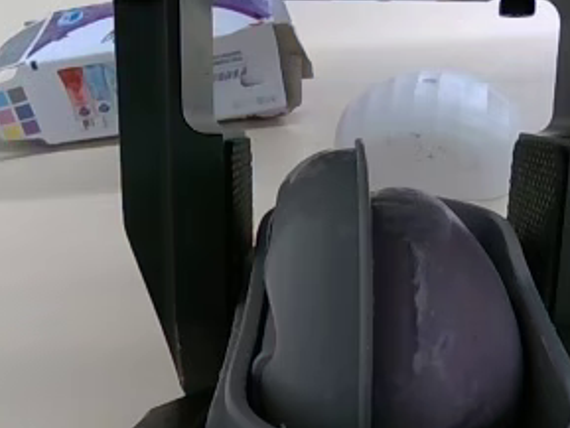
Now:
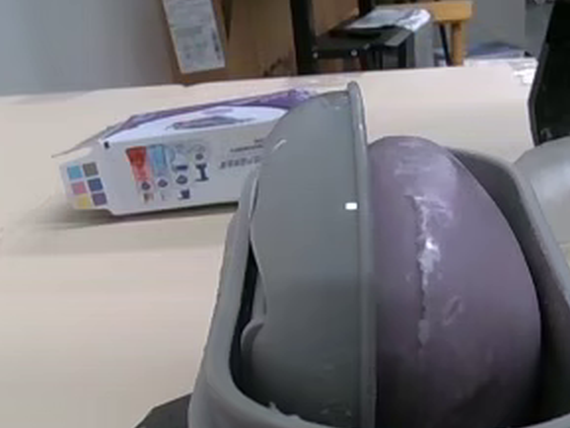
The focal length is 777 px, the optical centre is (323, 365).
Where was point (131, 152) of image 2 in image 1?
[64, 74]
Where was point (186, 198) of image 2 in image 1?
hidden
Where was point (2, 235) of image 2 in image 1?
out of view
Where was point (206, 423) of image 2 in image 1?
on the gripper
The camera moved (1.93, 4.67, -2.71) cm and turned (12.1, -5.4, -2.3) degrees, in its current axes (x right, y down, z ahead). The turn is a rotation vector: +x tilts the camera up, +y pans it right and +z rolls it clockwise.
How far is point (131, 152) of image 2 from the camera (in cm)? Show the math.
In image 1: (64, 74)
Lens distortion: small
Without the rotation = (64, 74) rotated by (-12.1, 5.4, 2.3) degrees = (163, 247)
Parallax in y = 247 - 152 = 95 px
Pixels from centre = 247 - 365 = -118 px
Depth = (focal length · move down - pixels from centre · move ahead) / parallax = (777 · 4.67 - (-118) · (-2.71)) / 95 = (3628.59 - 319.78) / 95 = 3308.81 / 95 = 34.8 cm
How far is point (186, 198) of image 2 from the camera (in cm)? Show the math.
In image 1: hidden, so can't triangulate
Estimated depth ≈ 36.7 cm
